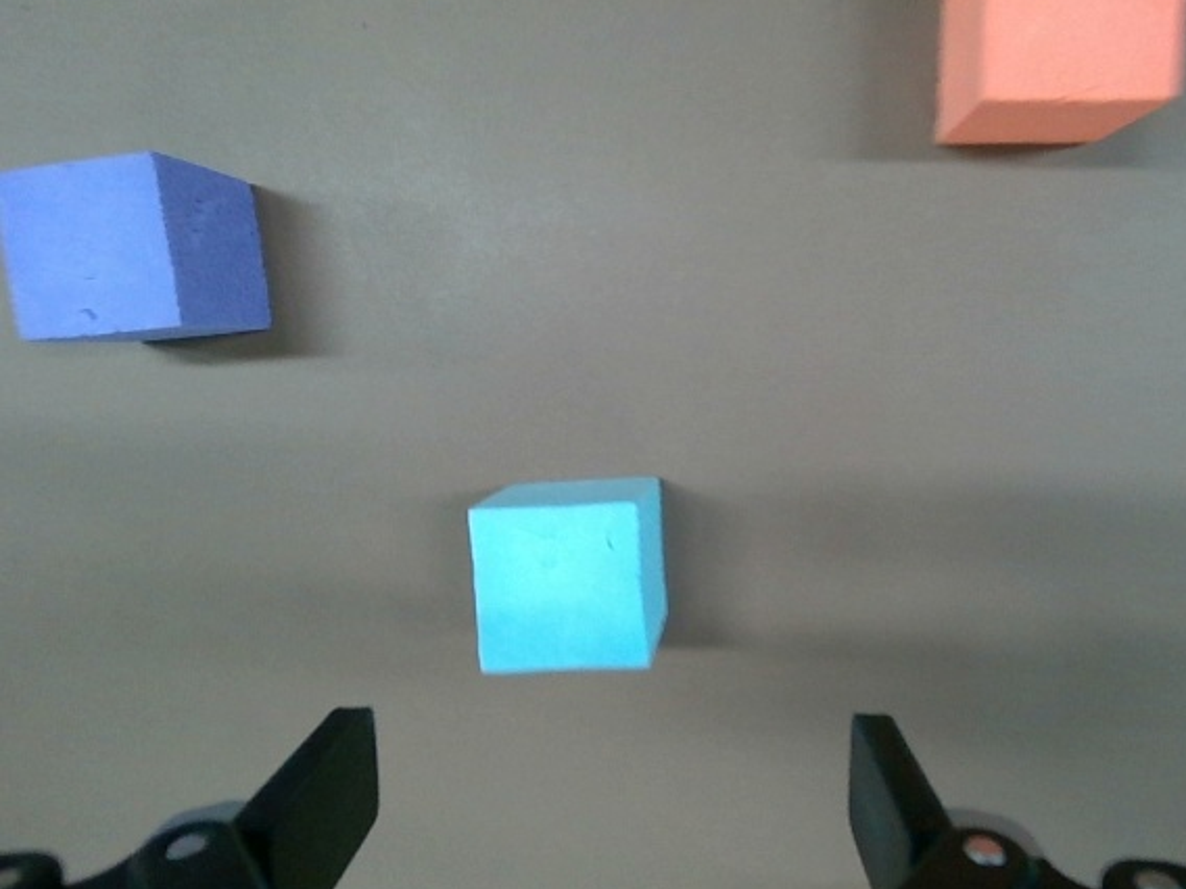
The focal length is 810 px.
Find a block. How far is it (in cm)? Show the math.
Position in the image: (136, 245)
Edges: (121, 154), (143, 338)
Size in pixels = sqrt((143 - 121)^2 + (338 - 154)^2) = 185 px
Actual size ≈ 6.4 cm
Distance from the camera = focal length * actual size / size in pixels = 810 * 6.4 / 185 = 28.0 cm
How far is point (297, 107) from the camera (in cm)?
33.2
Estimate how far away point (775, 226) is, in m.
0.32
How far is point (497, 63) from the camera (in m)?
0.32
